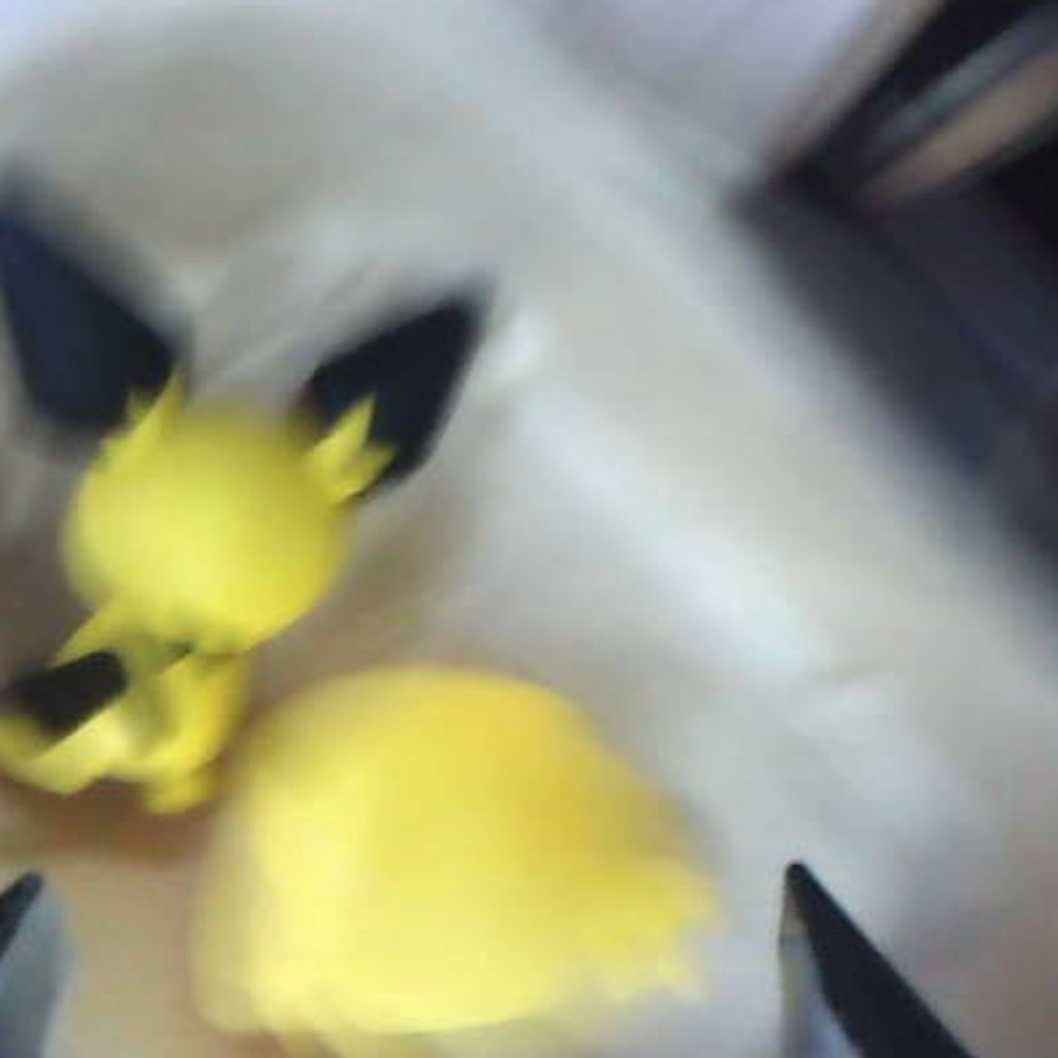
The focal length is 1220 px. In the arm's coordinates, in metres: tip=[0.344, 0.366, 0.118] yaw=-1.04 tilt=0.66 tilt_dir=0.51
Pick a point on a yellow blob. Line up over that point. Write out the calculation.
Yellow blob: at (436, 857)
Where the gripper would land: (464, 775)
Offset right in the picture ≈ -0.003 m
Offset up in the picture ≈ -0.009 m
Picture right, in the arm's axes = (cos(yaw), sin(yaw)) = (cos(-1.04), sin(-1.04)) = (0.506, -0.862)
Picture up, in the arm's axes = (-sin(yaw), cos(yaw)) = (0.862, 0.506)
Move = offset right * picture right + offset up * picture up = -0.003 * (0.506, -0.862) + (-0.009) * (0.862, 0.506) = (-0.009, -0.002) m
New position = tip + move = (0.344, 0.366) + (-0.009, -0.002) = (0.335, 0.364) m
Distance to move = sqrt((-0.009)^2 + (-0.002)^2) = 0.009 m
Lined up to begin with (within 0.02 m)? 0.009 < 0.02, so yes
